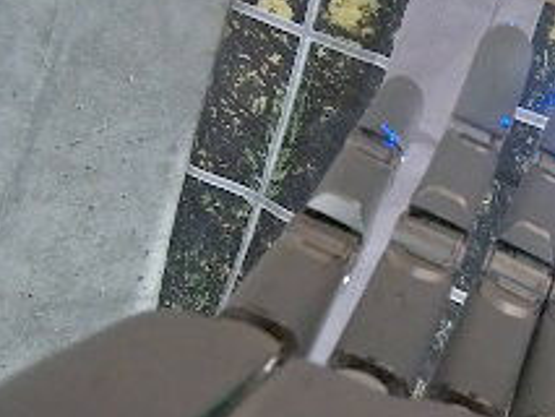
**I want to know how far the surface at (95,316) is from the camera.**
85.3 cm from the camera.

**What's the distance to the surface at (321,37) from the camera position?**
About 74.3 cm from the camera.

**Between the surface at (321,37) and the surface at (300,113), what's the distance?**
Estimated: 8.6 cm.

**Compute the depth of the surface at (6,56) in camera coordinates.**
It's about 66.3 cm away.

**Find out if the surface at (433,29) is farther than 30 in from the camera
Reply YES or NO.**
NO

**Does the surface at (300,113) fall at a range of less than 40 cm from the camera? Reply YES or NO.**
NO

